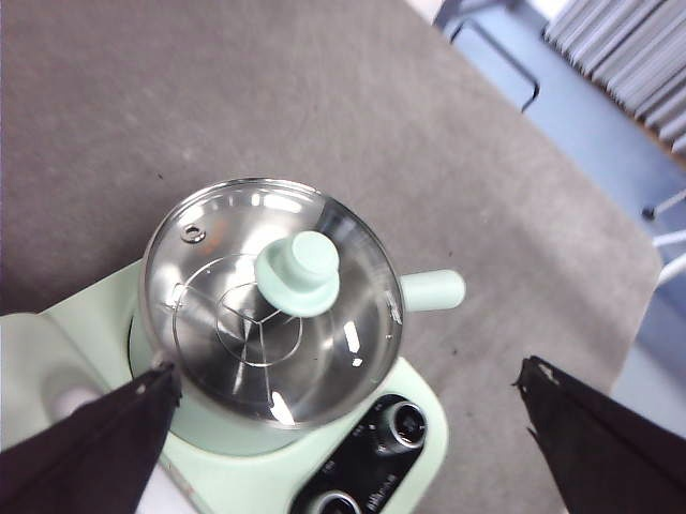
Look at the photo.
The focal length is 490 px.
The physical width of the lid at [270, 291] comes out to 15.3cm.
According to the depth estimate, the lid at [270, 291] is 25.7cm from the camera.
